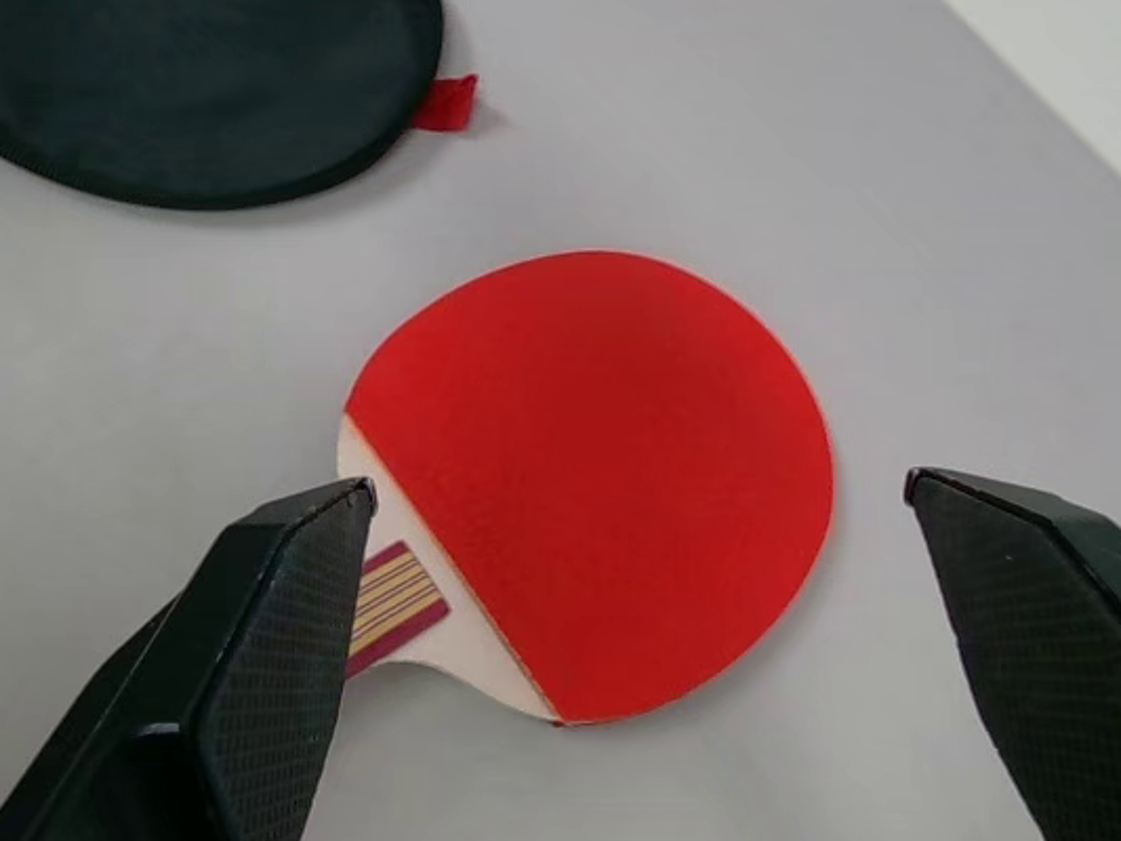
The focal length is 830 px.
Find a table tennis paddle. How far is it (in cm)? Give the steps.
Position in the image: (589, 440)
Endpoints: (585, 253), (585, 722)
Span in pixels = 722 - 253 = 469 px
Actual span ≈ 16.0 cm
Depth = focal length · actual span / span in pixels = 830 · 16.0 / 469 = 28.3 cm
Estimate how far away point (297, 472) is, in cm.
25.8
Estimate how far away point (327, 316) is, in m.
0.280
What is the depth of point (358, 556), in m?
0.102
